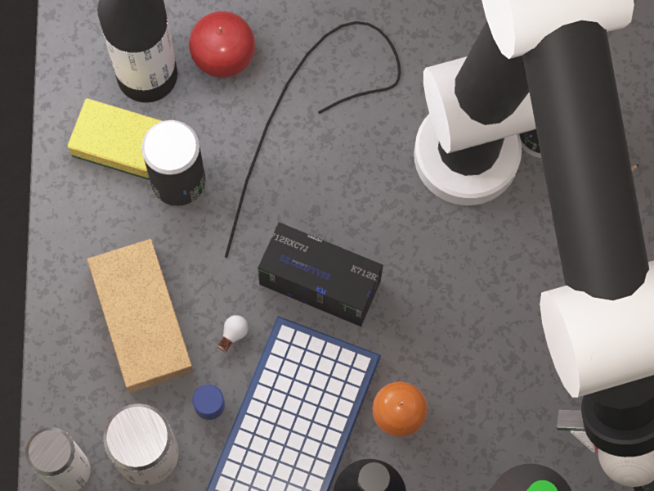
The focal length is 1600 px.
How far into the scene is the cylinder @ (208, 402), counting from the camera? Report lengths in meters. Answer in JSON.
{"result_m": 1.83}
The can @ (57, 460): less than 2 meters from camera? Answer in JSON.
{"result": true}
Need depth of the box @ (320, 274) from the camera. Report lengths in meters. Answer in JSON.
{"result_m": 1.83}
Tell me the distance between the camera and the point at (501, 57). Report lengths in meters. Answer in JSON.
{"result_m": 1.50}
The point at (162, 472) is how far from the camera? Report lengths in meters. Answer in JSON.
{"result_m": 1.79}
Report the depth value at the point at (39, 126). Report lengths in meters. Answer in JSON.
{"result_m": 1.96}
distance camera the point at (159, 139)
Report lengths in meters. Answer in JSON.
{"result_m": 1.83}
